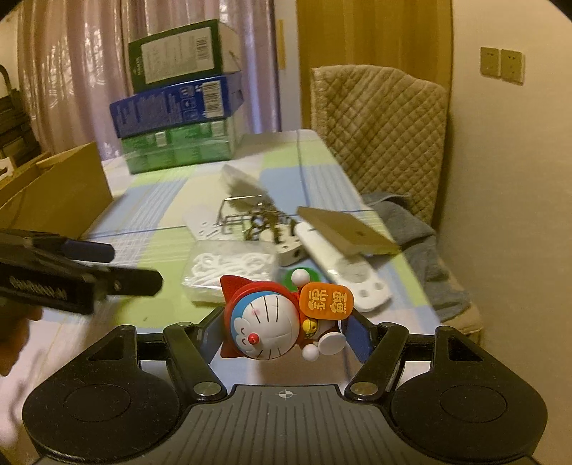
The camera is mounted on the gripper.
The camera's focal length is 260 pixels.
- Could you tell me how far apart pixel column 126, row 367 and pixel column 118, row 157 really are? Give it in m. Digits only.
= 0.87
- Need depth of pixel column 126, row 367 from the camera. Give it in m. Digits only.
= 0.06
- I'd like the distance from the camera to pixel column 111, row 127. Give it in m. Digits only.
= 1.34
- Let me know the depth of pixel column 458, row 314. Give it in m. Digits only.
= 0.55
- Give the range difference of pixel column 118, row 157 relative to pixel column 364, row 234. Give it in m. Digits only.
= 0.42
